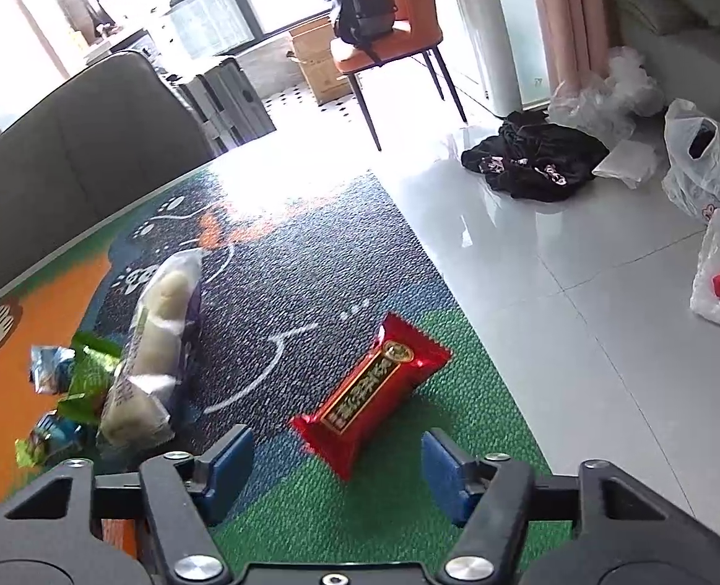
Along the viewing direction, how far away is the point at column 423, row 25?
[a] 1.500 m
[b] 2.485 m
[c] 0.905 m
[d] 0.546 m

a

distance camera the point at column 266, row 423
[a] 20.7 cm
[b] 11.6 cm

a

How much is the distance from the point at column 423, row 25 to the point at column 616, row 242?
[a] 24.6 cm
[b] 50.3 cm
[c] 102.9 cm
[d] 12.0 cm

c

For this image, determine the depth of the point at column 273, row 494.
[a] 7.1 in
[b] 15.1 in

a

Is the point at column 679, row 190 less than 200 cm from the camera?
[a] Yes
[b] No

a

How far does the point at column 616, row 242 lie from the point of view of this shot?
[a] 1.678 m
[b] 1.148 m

b

